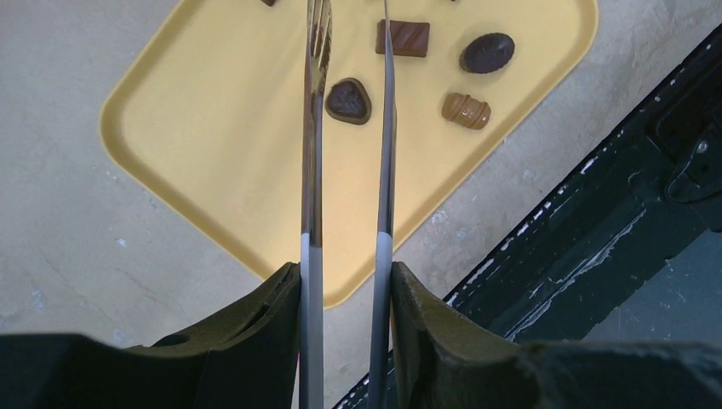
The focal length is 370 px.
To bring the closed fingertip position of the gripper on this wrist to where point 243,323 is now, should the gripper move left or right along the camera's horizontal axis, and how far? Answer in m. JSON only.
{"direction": "left", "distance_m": 0.020}

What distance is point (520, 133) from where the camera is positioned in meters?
0.275

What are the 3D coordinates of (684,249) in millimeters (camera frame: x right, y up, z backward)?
(258, -33, -293)

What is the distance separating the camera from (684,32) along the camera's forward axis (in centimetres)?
26.2

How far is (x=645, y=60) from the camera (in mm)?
265

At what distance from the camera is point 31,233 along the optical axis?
27.7cm

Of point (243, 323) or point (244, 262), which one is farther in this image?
point (244, 262)

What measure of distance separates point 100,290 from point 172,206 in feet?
0.330

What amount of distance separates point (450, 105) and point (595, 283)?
0.628ft

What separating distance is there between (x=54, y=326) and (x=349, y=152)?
28.1cm

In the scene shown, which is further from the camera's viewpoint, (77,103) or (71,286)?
(71,286)

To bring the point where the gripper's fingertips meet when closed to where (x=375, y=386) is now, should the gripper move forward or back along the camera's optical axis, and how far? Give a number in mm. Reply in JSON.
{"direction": "back", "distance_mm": 31}

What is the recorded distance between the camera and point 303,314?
0.125 metres

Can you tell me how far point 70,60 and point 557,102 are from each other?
347 millimetres

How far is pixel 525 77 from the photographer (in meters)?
0.263

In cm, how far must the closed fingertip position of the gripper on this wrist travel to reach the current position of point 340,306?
16.5

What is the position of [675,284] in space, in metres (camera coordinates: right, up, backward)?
(0.257, -0.063, -0.301)

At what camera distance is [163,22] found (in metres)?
0.237

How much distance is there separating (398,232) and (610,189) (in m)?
0.169

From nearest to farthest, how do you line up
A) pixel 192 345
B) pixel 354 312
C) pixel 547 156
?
1. pixel 192 345
2. pixel 547 156
3. pixel 354 312

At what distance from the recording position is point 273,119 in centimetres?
26.3

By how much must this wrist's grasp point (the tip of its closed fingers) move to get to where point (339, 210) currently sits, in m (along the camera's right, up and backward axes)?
(-0.013, 0.023, -0.133)

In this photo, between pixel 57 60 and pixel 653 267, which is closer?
pixel 57 60

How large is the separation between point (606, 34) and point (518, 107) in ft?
0.263

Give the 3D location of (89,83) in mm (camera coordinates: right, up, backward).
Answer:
(-194, 87, -253)

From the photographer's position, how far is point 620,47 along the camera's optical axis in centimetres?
26.3

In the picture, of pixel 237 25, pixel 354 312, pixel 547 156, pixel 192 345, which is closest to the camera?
pixel 192 345
